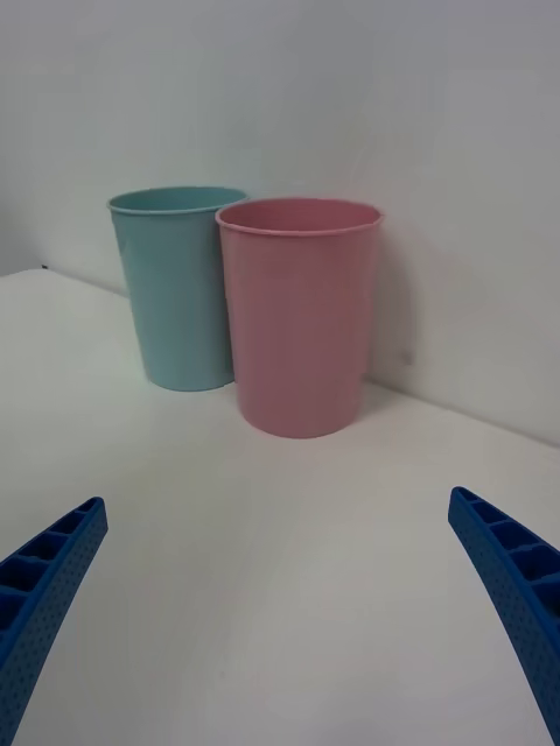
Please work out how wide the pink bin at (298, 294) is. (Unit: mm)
About 144 millimetres, judging by the image.
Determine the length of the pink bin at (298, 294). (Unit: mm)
It comes to about 265 millimetres.
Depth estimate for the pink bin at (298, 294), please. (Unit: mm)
It's roughly 408 millimetres from the lens.
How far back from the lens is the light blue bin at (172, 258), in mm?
Maybe 485 millimetres.
